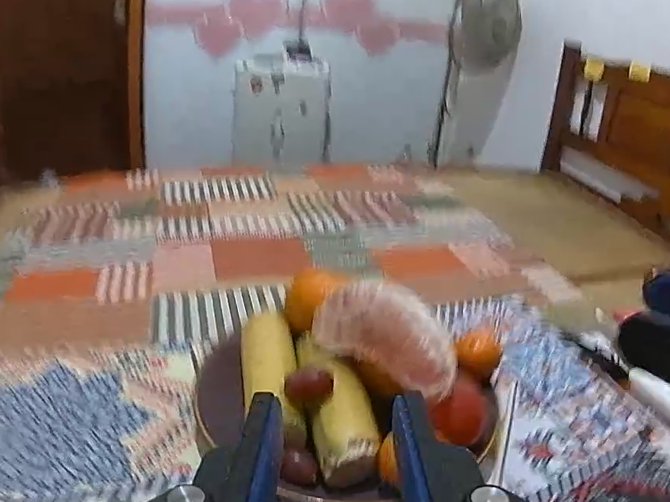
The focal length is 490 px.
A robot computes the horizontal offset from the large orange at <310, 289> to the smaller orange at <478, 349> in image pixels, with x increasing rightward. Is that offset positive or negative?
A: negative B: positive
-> B
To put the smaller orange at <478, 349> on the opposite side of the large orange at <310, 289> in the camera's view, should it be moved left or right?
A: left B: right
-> A
